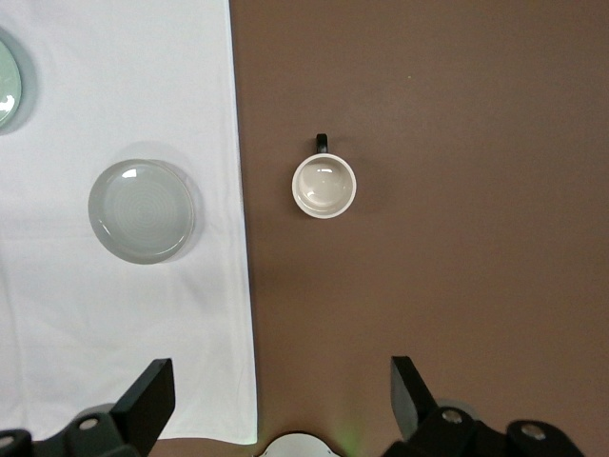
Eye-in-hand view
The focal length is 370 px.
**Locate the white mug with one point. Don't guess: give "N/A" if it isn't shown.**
(324, 186)

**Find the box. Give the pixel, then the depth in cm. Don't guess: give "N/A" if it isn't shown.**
N/A

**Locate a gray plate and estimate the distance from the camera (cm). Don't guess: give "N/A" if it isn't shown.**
(143, 212), 64.7 cm

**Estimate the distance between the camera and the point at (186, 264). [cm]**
66.5

